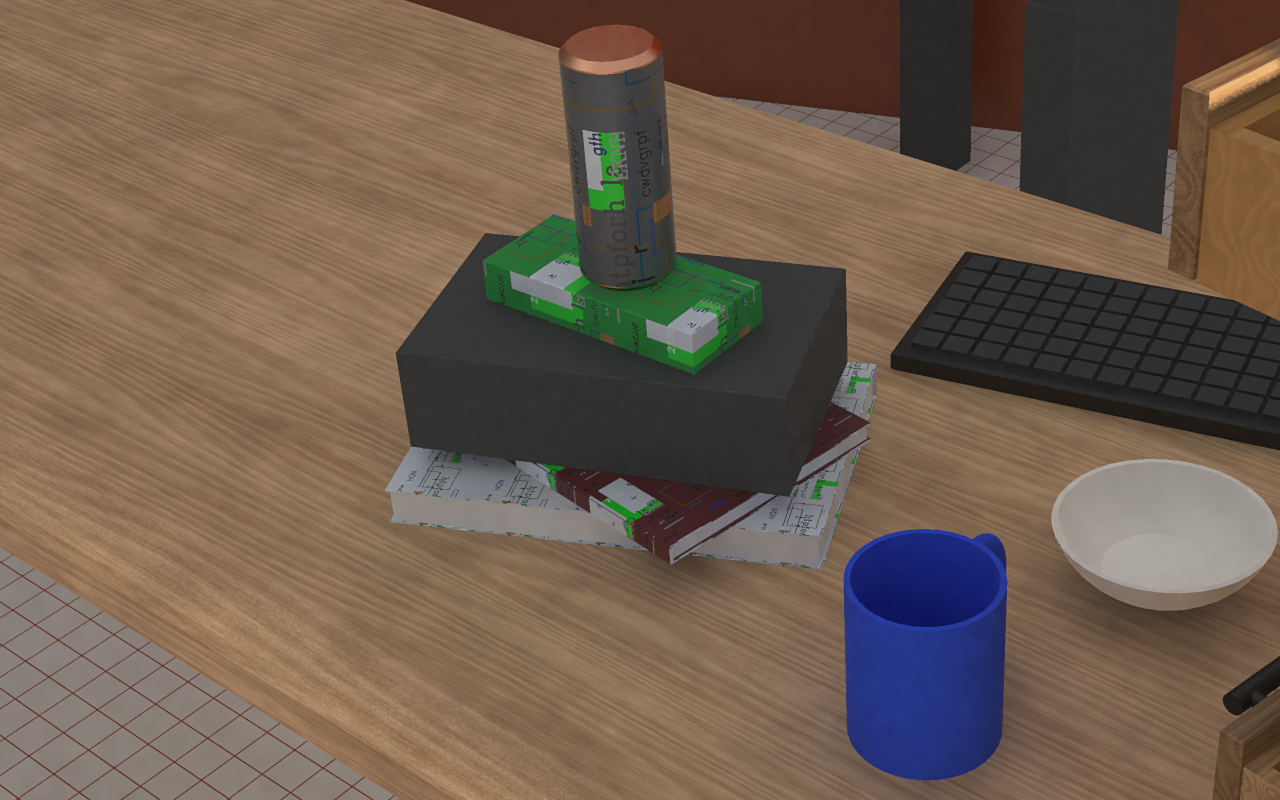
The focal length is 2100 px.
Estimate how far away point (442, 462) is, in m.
1.181
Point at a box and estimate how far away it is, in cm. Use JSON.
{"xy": [625, 397], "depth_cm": 110.7}
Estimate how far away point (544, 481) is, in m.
1.155
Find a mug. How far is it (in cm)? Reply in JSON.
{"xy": [925, 673], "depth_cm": 94.2}
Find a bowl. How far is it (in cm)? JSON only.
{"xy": [1163, 532], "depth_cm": 111.1}
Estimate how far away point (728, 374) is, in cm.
109.7
